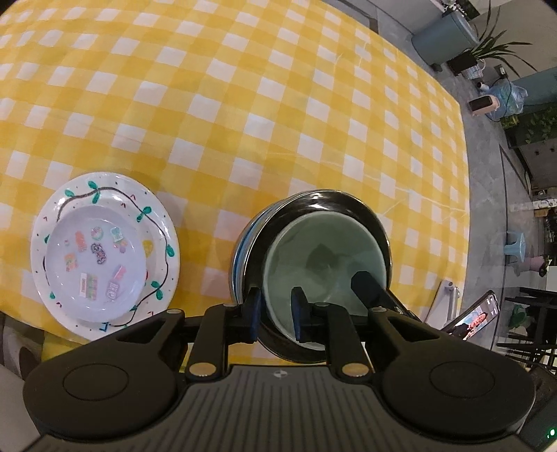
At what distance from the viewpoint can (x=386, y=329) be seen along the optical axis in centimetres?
7.5

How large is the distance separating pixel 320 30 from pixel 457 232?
39.4 cm

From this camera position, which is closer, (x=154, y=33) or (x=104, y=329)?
(x=104, y=329)

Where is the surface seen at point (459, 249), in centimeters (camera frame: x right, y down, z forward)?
(32.0, 3.1, 37.4)

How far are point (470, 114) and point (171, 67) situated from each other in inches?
71.76

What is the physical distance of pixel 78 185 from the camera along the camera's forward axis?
6.32 inches

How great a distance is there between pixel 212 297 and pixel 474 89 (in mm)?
2288

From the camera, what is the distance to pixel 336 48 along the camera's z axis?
0.29m

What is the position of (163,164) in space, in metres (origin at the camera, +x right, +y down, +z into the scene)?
(-0.098, -0.057, 0.202)

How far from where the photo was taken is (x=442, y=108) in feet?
1.28

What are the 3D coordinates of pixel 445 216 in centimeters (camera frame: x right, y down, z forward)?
(27.1, -2.4, 35.5)

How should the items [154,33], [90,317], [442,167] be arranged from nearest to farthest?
[90,317], [154,33], [442,167]

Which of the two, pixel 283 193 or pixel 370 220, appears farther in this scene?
pixel 283 193

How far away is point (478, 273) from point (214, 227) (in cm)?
147.3

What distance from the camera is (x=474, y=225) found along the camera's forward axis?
42.96 inches

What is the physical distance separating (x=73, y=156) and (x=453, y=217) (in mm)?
524

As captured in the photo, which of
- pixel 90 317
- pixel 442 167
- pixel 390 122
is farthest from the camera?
pixel 442 167

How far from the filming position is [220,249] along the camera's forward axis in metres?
0.22

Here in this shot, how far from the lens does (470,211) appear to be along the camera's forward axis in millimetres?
1080

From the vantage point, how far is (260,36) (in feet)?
0.80

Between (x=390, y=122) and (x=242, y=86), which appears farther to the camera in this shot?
(x=390, y=122)

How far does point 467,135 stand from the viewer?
115.4 centimetres

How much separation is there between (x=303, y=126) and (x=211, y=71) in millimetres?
115
